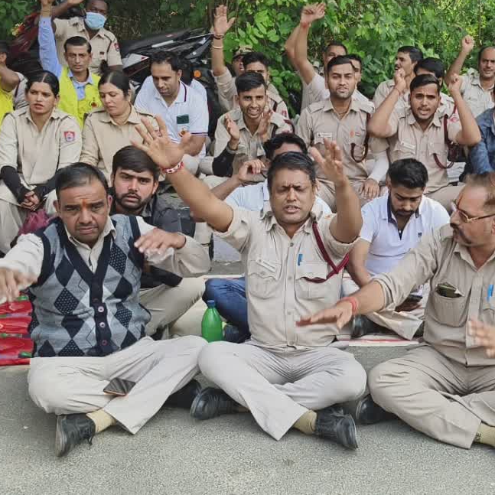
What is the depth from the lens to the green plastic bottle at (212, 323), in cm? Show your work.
Edges: (212, 300), (212, 342)
Physical span parallel to the image plane ≈ 24.5 cm
Span in pixels = 342 − 300 = 42 px
Focal length ≈ 810 px
Distance from the camera = focal length × physical span / span in pixels = 810 × 24.5 / 42 = 472.5 cm
